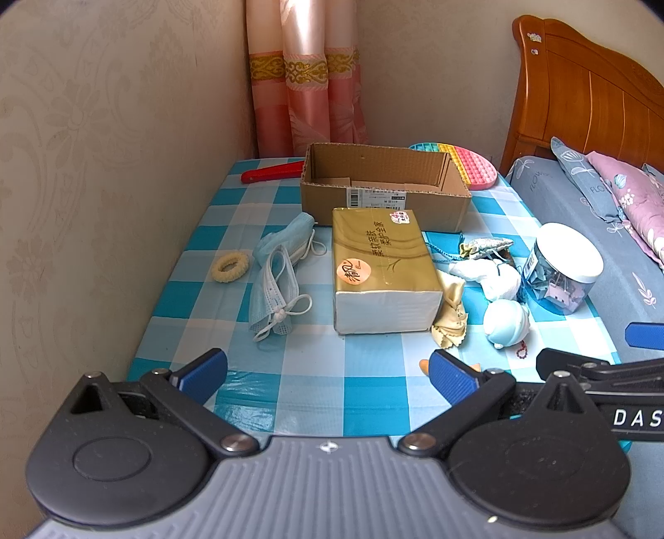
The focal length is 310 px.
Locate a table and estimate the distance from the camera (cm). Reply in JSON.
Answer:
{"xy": [365, 398], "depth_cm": 24.9}

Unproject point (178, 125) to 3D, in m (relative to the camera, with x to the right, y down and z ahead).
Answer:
(-0.201, -0.207, 0.342)

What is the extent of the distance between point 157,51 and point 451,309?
43.7cm

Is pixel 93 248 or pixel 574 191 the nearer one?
pixel 93 248

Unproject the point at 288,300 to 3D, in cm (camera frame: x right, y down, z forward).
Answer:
(-3.8, 2.0, 28.9)

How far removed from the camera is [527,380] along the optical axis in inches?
9.74

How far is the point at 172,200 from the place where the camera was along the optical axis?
1.168 feet

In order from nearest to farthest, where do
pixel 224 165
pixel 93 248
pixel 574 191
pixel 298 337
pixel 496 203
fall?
pixel 93 248
pixel 298 337
pixel 496 203
pixel 224 165
pixel 574 191

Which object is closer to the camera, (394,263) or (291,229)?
(394,263)

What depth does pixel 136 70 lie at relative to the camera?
0.727ft

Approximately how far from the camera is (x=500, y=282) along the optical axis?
0.29 m

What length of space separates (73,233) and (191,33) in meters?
0.34

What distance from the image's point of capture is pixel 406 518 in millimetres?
39

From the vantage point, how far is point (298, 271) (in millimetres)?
360

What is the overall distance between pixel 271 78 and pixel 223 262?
487 mm

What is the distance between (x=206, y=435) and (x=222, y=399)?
0.683ft

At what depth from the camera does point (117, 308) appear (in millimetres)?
253

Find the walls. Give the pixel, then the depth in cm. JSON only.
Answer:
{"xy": [103, 165], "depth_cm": 21.3}

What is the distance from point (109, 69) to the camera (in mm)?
181
